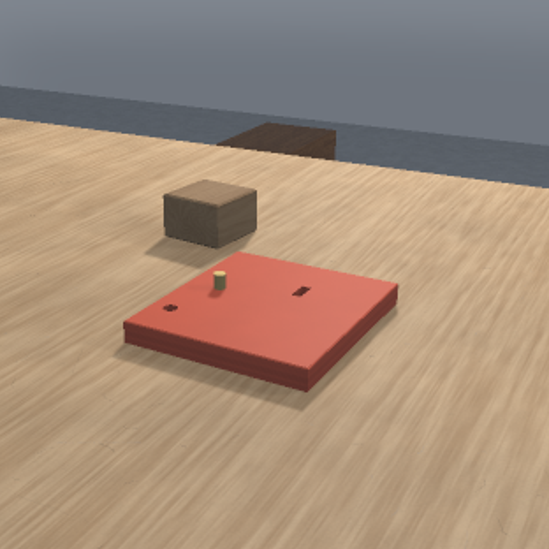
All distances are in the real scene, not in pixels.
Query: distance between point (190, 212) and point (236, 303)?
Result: 10.1 cm
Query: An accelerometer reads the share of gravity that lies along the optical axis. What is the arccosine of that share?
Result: 68 degrees
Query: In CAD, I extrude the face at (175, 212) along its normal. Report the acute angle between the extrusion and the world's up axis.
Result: 90 degrees
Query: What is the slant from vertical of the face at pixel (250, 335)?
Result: 90 degrees
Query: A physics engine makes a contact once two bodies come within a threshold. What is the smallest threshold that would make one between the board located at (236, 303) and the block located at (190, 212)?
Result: 2.9 cm
